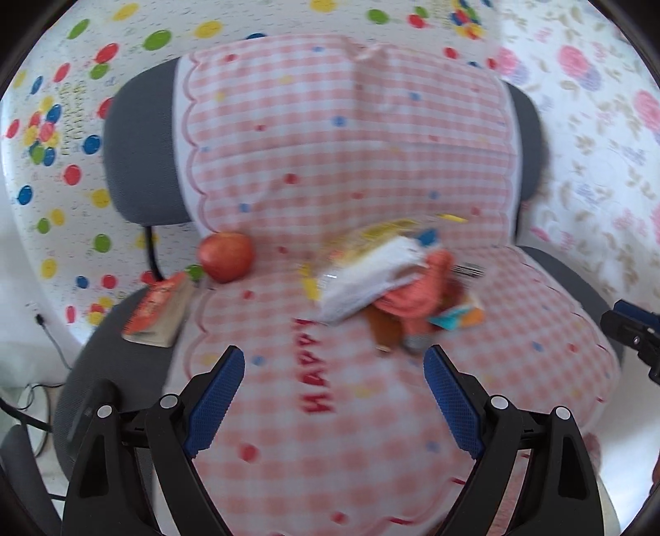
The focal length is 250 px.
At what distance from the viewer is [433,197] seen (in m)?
0.372

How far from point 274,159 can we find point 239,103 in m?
0.098

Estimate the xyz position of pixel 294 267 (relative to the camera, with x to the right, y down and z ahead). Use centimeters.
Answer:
(-5.4, -2.0, 36.5)

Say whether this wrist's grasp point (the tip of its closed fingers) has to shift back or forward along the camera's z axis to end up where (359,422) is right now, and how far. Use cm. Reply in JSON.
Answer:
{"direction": "forward", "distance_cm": 4.1}

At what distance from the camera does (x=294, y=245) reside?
37.7 centimetres

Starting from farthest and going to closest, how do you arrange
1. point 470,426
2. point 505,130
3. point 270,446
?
point 505,130
point 270,446
point 470,426

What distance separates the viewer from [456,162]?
34.6cm

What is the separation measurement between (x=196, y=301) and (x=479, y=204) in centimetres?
49.0

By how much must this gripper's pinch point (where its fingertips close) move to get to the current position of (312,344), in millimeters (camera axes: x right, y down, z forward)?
(-19, 26, 109)

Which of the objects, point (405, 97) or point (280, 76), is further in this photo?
point (405, 97)

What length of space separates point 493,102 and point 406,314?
429mm

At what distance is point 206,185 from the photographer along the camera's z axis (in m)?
0.300

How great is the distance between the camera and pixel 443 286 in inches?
10.55

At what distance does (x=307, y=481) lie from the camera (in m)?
0.138

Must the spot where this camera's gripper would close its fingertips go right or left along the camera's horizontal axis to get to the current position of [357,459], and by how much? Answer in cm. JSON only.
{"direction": "right", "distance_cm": 1.9}

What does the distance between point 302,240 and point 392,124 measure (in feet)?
0.707

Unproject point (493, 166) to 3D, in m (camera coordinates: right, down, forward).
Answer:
(0.292, -0.208, 0.358)

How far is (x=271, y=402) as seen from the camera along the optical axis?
0.192 m

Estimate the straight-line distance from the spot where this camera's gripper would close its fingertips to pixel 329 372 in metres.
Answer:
0.093

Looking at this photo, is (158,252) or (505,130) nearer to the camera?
(505,130)

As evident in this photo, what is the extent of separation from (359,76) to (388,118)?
0.074 metres

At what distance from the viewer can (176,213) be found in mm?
316

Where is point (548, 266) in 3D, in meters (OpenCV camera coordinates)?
(0.416, -0.028, 0.356)

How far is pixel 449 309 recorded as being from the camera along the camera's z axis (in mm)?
246

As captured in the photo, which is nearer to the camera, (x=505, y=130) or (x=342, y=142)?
(x=342, y=142)

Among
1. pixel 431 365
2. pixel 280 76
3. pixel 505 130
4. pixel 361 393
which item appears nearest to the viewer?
pixel 431 365

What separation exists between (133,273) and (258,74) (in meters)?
0.455
